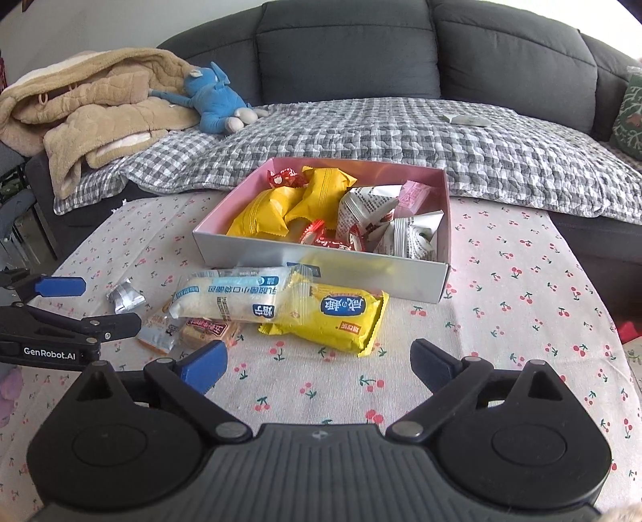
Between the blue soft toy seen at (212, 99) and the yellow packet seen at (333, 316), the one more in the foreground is the yellow packet.
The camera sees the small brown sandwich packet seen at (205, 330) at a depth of 22 cm.
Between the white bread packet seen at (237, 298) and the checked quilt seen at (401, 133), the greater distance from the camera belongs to the checked quilt.
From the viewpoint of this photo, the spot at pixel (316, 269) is 27 cm away.
